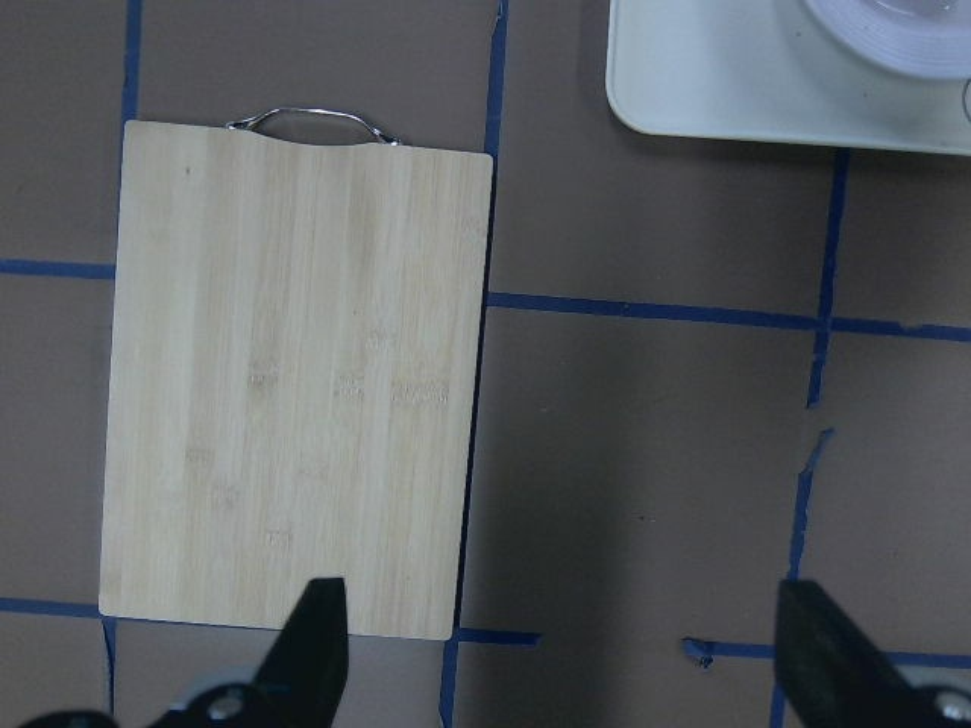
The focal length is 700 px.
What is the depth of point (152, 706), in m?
0.497
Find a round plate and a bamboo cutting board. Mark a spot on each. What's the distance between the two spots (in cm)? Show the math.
Round plate: pixel (912, 37), depth ≈ 47.3 cm
Bamboo cutting board: pixel (298, 284), depth ≈ 47.2 cm
Gap across the image ≈ 44.7 cm
Depth gap = 47.3 − 47.2 = 0.1 cm
Total distance = √(gap across the image² + depth gap²) = √(44.7² + 0.1²) = 44.7 cm
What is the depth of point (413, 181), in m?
0.469
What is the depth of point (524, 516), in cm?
49.3
